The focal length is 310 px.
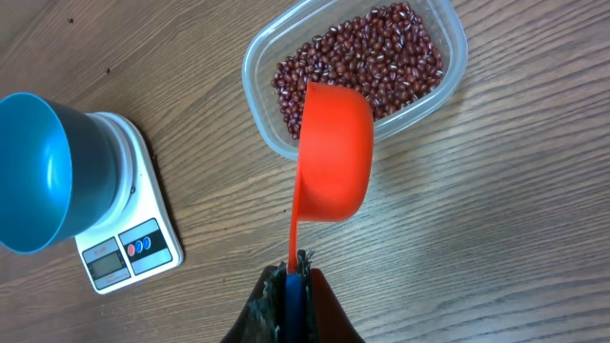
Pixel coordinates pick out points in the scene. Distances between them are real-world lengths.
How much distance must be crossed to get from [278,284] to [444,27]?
0.20m

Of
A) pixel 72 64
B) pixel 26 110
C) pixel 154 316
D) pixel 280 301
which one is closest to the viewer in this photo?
pixel 280 301

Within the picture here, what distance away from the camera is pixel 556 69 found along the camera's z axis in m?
0.24

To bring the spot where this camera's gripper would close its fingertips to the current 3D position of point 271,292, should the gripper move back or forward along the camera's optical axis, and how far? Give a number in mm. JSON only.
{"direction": "back", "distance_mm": 22}

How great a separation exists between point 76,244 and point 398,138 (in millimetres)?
423

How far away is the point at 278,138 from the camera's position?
245 millimetres

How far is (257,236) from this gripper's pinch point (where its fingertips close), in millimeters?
244

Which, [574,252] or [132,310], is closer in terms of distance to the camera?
[574,252]

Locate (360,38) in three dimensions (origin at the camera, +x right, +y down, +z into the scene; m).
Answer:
(0.048, -0.108, 0.252)

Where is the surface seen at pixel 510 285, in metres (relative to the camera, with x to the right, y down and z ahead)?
(0.167, 0.093, 0.247)

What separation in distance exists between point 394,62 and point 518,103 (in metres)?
0.11

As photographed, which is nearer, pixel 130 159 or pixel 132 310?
pixel 130 159

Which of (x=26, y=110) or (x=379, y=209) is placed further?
(x=26, y=110)

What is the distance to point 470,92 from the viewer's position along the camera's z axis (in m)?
0.26

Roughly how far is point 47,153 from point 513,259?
0.52 metres

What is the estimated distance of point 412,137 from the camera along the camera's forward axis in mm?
274

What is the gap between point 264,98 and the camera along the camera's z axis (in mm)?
257

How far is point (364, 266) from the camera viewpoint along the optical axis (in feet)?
0.95

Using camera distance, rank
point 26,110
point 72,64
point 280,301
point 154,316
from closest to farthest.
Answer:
point 280,301 < point 26,110 < point 154,316 < point 72,64

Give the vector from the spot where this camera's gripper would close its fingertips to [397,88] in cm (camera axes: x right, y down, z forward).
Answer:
(7.4, -9.8, 14.3)

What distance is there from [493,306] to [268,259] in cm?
20.7

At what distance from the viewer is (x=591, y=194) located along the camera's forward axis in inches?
8.97

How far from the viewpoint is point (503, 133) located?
24.8 cm

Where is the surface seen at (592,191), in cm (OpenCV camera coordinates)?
(21.5, 1.6, 22.7)

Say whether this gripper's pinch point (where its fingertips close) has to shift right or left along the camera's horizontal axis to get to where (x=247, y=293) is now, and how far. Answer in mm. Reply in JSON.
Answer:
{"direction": "left", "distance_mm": 60}

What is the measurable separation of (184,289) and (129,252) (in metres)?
0.08

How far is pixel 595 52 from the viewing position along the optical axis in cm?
22.7
